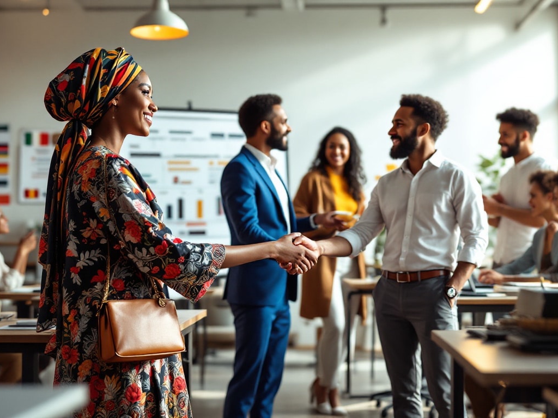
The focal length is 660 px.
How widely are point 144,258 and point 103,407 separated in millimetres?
399

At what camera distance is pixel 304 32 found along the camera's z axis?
6944mm

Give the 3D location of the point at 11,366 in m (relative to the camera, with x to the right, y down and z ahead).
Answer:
(-1.46, 0.86, 3.59)

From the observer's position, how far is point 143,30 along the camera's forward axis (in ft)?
16.0

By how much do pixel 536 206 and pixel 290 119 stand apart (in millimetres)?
3352

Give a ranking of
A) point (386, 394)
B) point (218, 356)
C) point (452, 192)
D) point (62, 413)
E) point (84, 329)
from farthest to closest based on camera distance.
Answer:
point (218, 356)
point (386, 394)
point (452, 192)
point (84, 329)
point (62, 413)

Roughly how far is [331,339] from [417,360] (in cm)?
145

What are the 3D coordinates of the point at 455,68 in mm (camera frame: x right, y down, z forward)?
(1838, -1464, 6830)

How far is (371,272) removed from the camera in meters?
5.65

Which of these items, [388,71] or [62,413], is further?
[388,71]

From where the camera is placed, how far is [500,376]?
3.86ft

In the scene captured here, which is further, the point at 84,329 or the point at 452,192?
the point at 452,192

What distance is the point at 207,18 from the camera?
6987 millimetres

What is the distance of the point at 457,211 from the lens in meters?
2.61

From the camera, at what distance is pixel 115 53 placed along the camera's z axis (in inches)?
75.7

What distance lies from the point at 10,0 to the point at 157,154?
2.62m

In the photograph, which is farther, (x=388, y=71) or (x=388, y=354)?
(x=388, y=71)

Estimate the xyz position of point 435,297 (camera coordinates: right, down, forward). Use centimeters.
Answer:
(59, 34, 248)

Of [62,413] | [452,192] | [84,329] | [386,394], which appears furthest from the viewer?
[386,394]

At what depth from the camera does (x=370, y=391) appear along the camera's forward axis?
468 centimetres

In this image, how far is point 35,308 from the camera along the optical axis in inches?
171

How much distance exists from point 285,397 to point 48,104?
10.3 ft

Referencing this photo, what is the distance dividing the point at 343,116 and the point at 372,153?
0.50 metres
